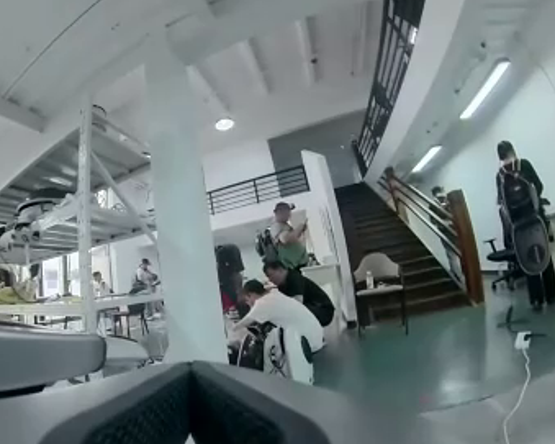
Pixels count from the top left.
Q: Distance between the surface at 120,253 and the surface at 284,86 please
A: I'd say 6.40 meters.
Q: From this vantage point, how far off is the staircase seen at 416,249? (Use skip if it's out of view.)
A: Around 3.41 meters.
